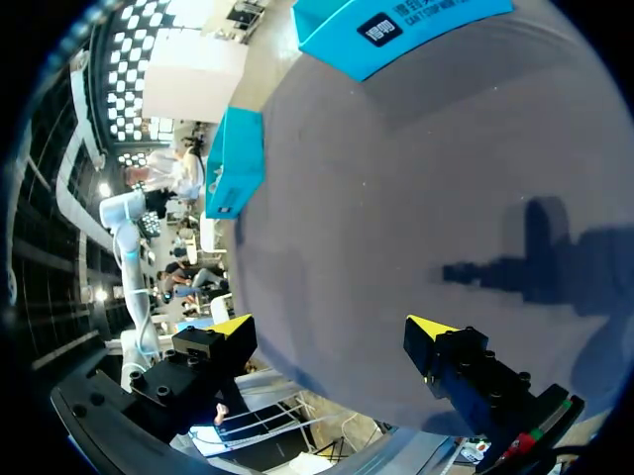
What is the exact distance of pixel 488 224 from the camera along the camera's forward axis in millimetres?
186

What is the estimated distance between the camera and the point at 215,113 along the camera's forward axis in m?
4.73

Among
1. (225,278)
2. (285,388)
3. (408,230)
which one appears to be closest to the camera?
(408,230)

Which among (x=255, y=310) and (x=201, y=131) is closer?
(x=255, y=310)

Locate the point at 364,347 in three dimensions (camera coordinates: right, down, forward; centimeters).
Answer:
(5.9, 18.6, 33.5)

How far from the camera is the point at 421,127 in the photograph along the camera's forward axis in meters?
0.24

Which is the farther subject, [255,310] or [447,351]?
[255,310]

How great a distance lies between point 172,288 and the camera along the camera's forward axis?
9.544 ft

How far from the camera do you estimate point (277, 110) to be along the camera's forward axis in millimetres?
542

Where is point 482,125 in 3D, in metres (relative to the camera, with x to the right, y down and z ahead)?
(0.185, -0.144, 0.172)

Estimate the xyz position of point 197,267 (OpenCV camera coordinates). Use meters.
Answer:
(-2.758, 0.506, 3.664)

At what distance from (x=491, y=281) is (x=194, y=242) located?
5.11 metres

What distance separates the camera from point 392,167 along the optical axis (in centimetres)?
28.0

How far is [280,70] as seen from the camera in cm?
234.2

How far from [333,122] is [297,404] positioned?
3170mm

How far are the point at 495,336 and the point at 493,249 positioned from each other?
0.11 metres

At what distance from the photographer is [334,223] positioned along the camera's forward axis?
379 mm

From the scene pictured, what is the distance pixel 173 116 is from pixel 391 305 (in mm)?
7233

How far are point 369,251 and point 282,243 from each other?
275 mm

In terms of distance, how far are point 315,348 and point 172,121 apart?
8025 millimetres

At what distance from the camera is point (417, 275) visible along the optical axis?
0.857 ft

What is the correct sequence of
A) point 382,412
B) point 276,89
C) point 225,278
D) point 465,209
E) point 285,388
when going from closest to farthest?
1. point 465,209
2. point 382,412
3. point 276,89
4. point 285,388
5. point 225,278
